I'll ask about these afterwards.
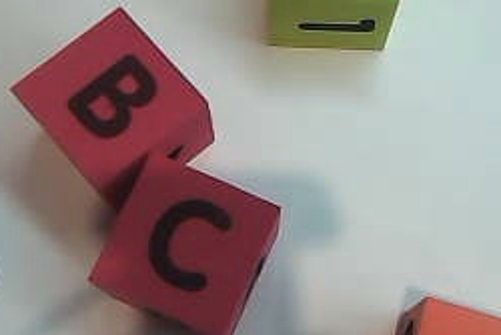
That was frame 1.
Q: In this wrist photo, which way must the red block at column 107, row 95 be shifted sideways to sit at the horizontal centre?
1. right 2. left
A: 1
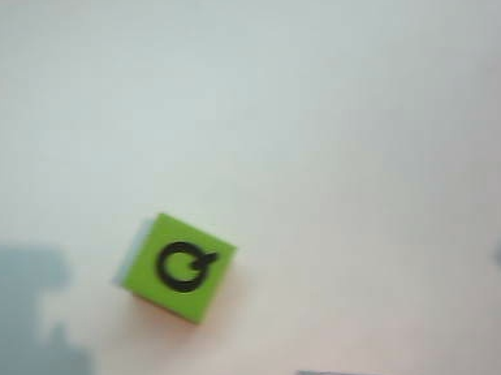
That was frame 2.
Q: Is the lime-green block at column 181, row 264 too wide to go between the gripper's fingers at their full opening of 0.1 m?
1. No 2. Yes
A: 1
